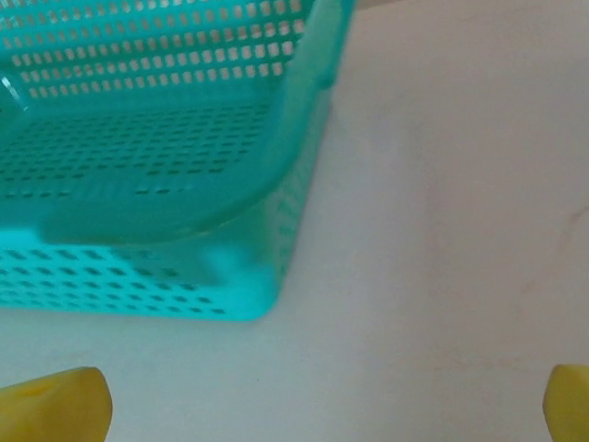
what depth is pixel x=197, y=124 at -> Roughly 12.4 inches.
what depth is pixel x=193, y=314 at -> Roughly 7.7 inches.
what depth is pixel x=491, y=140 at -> Roughly 9.8 inches.
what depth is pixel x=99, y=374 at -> Roughly 3.7 inches.
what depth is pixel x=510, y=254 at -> Roughly 7.6 inches.
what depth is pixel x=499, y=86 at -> Roughly 11.1 inches.
